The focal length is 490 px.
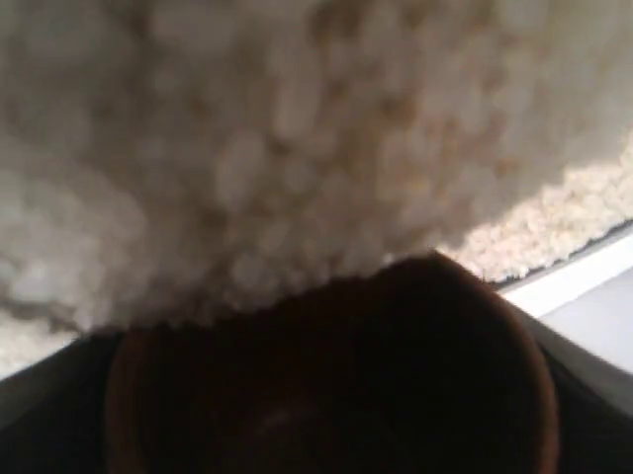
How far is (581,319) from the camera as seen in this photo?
1.440ft

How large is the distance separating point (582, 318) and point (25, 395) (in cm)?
46.5

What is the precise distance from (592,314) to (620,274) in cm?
4.5

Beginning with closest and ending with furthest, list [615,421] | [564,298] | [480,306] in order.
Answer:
[615,421] → [480,306] → [564,298]

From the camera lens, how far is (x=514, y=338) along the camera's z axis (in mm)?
94

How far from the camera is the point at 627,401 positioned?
0.245 feet

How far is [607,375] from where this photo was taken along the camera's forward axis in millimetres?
81

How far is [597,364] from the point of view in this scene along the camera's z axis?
84 mm

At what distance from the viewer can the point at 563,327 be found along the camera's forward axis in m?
0.45

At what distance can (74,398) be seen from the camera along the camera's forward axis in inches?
3.09

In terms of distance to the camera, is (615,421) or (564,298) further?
(564,298)

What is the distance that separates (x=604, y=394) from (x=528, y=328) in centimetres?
1.9

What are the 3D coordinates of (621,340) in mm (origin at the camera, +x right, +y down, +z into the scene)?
(257, 103, 414)

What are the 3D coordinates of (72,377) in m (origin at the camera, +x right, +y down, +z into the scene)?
(-0.039, 0.026, 0.079)

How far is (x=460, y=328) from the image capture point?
106 mm

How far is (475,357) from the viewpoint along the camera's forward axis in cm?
10.1

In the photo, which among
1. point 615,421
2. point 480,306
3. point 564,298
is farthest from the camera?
point 564,298

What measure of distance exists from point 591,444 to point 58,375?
0.09 m

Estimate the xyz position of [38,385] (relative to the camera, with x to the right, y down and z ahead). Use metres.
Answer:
(-0.042, 0.026, 0.075)

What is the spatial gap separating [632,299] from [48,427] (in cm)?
45.1

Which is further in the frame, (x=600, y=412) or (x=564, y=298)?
(x=564, y=298)

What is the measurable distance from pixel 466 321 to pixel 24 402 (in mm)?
81
